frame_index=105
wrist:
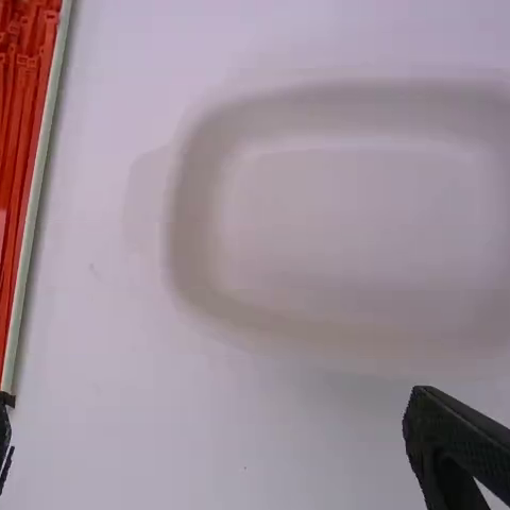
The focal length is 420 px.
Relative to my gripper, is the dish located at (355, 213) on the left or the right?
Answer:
right
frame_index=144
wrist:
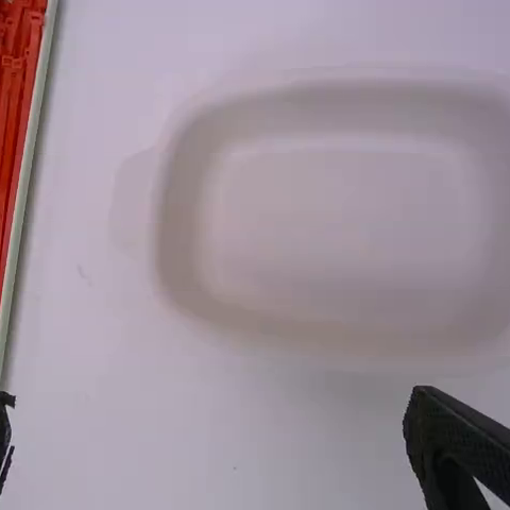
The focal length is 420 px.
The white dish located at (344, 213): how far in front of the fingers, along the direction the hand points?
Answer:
15.3 centimeters
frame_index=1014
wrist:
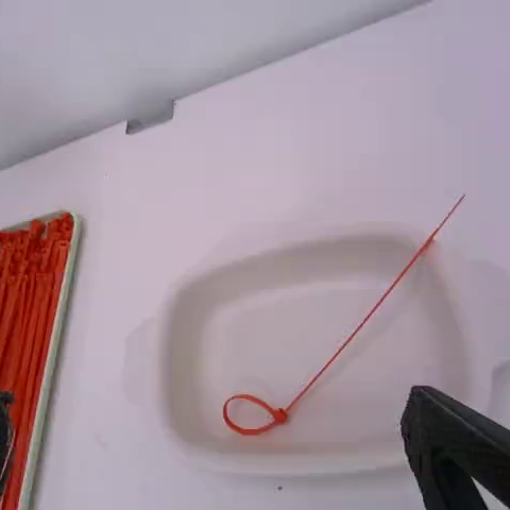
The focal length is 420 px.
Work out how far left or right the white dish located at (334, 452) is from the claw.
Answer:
right: 6.8 centimeters
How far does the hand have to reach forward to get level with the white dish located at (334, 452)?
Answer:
8.9 centimeters
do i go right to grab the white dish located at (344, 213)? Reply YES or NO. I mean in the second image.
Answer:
YES
